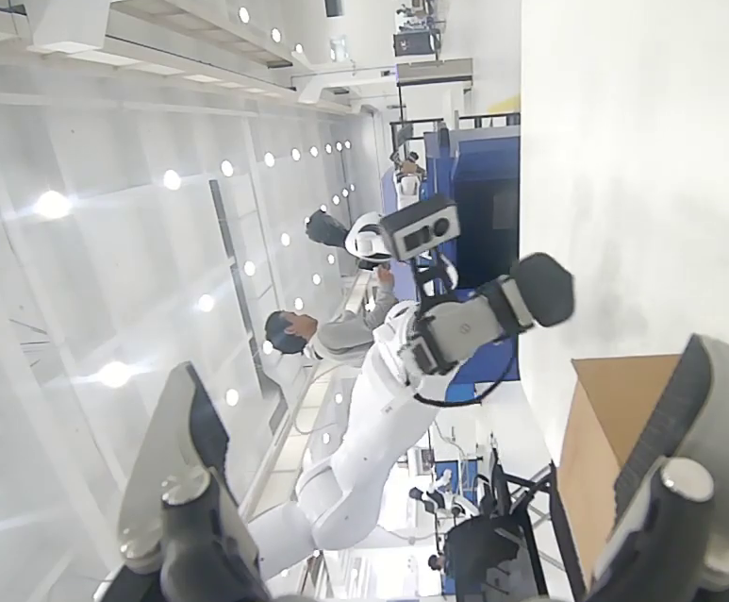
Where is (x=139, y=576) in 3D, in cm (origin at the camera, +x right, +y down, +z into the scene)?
(-4.1, 5.0, 8.0)

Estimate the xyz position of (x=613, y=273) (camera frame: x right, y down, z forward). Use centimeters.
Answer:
(20.4, -2.4, 34.9)

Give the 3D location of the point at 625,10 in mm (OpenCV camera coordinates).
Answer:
(185, -206, 308)

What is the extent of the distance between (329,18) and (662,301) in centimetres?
683.8

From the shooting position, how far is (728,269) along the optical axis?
20.9cm

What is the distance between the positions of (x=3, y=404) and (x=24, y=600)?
5.322 ft

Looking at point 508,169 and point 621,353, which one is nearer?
point 621,353

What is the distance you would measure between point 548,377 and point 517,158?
0.454m

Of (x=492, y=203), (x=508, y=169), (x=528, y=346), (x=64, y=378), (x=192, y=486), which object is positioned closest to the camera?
(x=192, y=486)

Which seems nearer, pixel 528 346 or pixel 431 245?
pixel 431 245

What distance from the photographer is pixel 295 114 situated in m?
6.520

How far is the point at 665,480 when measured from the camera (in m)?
0.068

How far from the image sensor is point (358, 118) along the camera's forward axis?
20.882 ft

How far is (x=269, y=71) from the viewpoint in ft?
21.281

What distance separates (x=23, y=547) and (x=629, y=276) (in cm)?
490.9

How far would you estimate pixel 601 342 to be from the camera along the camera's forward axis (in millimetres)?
375

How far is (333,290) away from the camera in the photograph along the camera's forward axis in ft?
22.573

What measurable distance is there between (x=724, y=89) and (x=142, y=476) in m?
0.287

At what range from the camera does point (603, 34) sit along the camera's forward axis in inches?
13.69

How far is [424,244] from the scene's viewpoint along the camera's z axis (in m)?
0.403

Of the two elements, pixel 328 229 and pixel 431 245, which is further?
pixel 328 229

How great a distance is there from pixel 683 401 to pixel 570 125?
433 millimetres

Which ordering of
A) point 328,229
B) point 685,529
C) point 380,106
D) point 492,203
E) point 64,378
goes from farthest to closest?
point 380,106 > point 64,378 > point 328,229 > point 492,203 > point 685,529
